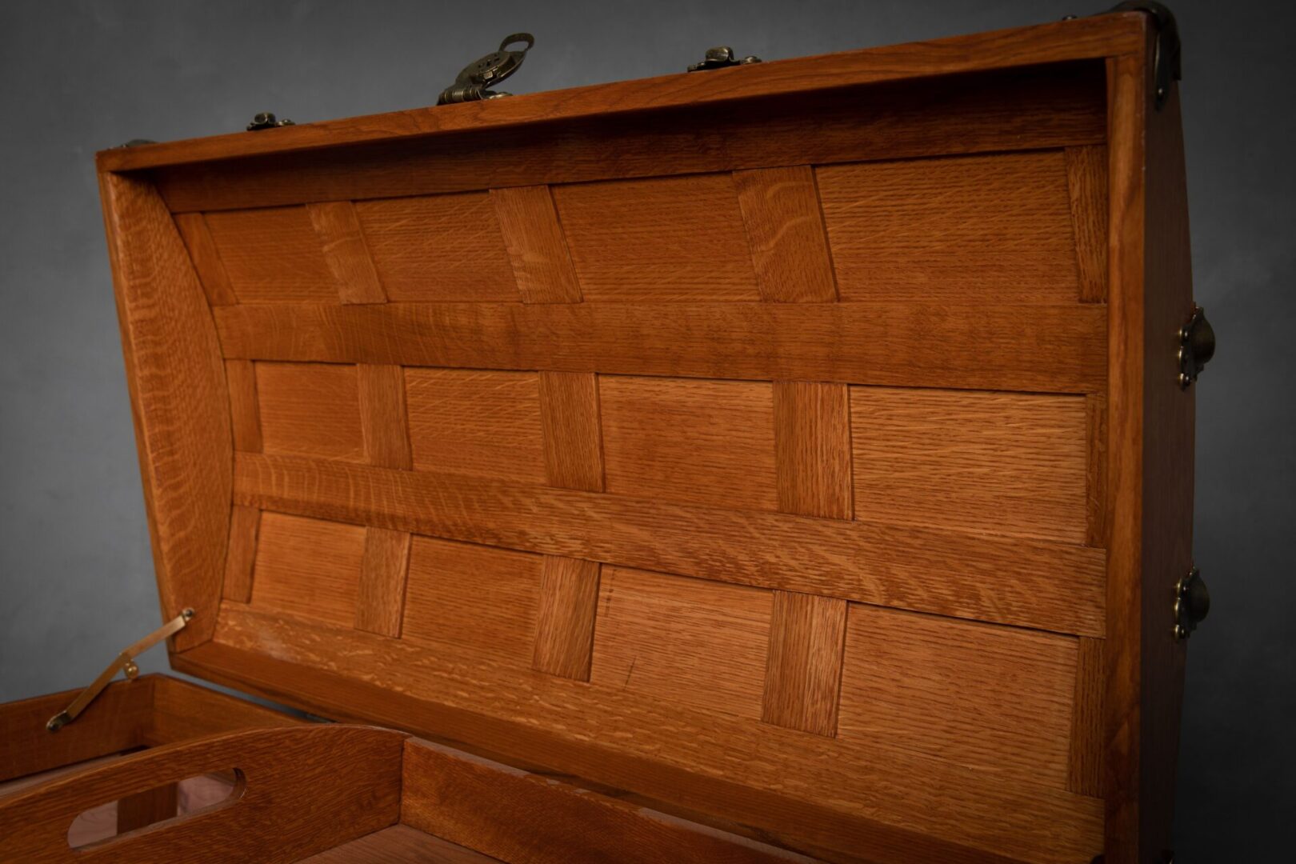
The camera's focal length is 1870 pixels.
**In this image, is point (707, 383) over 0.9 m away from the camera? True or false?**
true

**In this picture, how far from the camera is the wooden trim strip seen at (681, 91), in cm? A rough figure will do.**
About 142 cm from the camera.

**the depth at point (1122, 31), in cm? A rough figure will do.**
I'd say 124 cm.

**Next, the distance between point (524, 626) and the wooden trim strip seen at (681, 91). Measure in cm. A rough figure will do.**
approx 58 cm

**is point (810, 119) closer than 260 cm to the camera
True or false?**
true

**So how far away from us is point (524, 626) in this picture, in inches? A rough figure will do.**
About 70 in from the camera.

